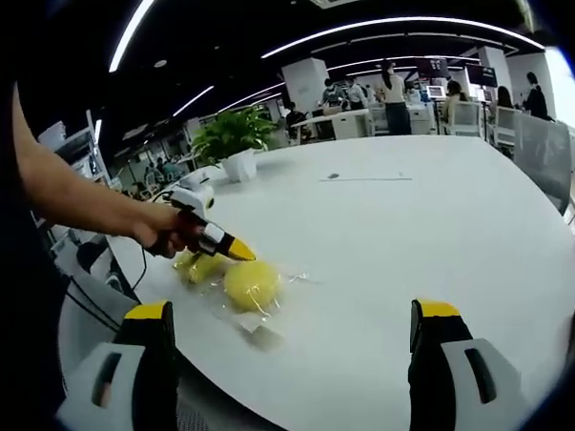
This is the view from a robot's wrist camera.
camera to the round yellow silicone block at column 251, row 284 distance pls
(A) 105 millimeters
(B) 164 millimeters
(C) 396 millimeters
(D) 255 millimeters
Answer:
D
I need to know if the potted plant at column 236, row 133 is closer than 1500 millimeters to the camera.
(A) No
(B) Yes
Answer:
B
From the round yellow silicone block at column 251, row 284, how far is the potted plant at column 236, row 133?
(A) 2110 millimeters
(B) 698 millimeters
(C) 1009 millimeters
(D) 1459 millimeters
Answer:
B
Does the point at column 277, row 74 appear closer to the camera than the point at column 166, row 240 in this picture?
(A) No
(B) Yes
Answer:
A
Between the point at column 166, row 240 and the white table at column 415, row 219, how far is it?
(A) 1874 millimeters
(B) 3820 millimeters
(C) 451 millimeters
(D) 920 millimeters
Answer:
C
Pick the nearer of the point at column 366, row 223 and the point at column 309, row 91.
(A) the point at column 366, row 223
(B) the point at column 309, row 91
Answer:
A
